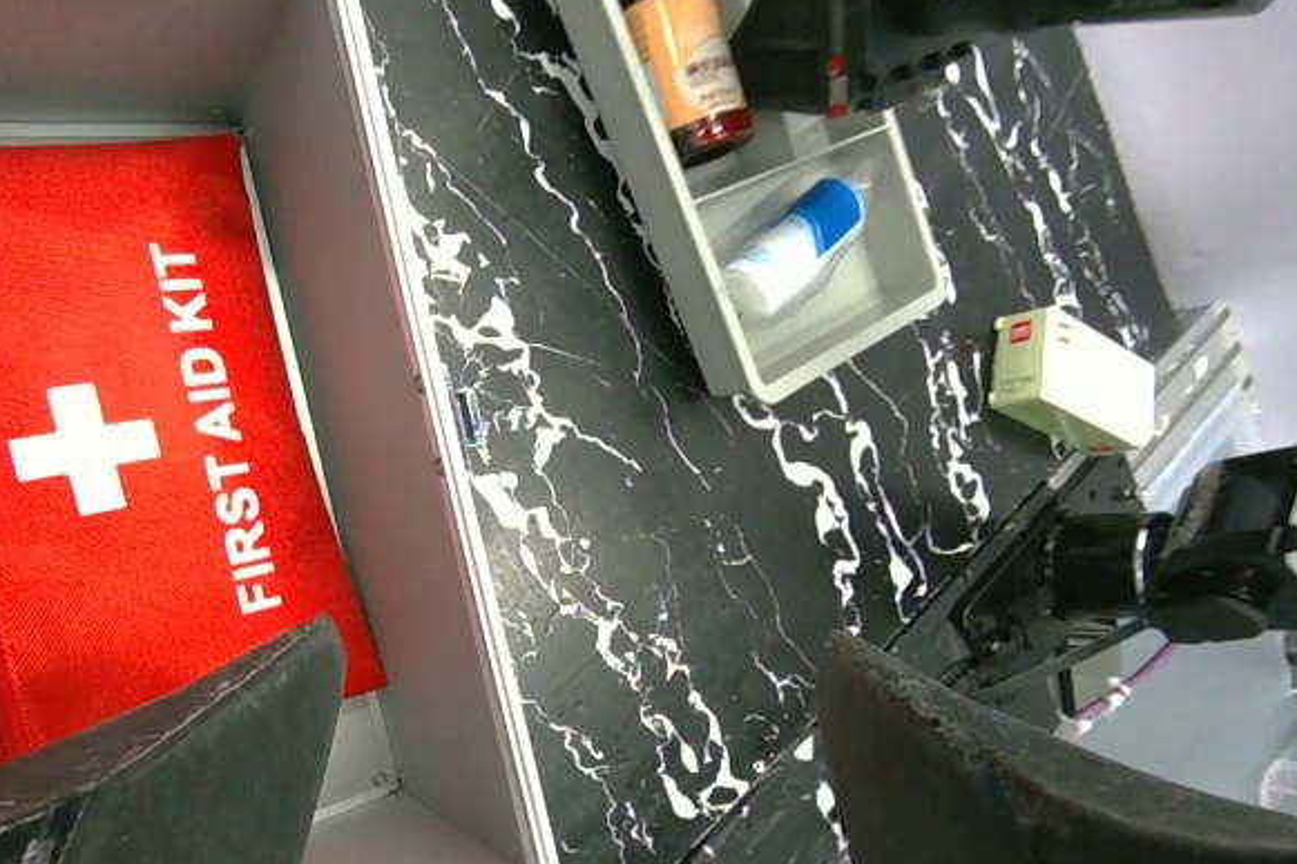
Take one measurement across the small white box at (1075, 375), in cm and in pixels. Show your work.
True size ≈ 6.2 cm
Edge pixels: (1048, 432), (1095, 334)
Size in the image = √((1095 - 1048)² + (432 - 334)²) = 109 px
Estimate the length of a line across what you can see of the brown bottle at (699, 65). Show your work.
True size ≈ 3.4 cm
Edge pixels: (649, 82), (730, 56)
Size in the image = √((730 - 649)² + (82 - 56)²) = 85 px
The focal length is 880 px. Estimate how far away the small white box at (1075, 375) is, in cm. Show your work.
Distance = focal length · true size / size in the image = 880 · 6.2 / 109 = 50.1 cm
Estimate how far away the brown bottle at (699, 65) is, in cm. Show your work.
Distance = focal length · true size / size in the image = 880 · 3.4 / 85 = 35.2 cm
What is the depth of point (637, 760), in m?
0.380
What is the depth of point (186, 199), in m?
0.267
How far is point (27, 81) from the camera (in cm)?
23.5
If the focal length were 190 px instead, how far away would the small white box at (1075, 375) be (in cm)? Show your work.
Distance = focal length · true size / size in the image = 190 · 6.2 / 109 = 10.8 cm
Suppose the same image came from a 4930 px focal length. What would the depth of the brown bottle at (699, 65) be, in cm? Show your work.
Distance = focal length · true size / size in the image = 4930 · 3.4 / 85 = 197.2 cm
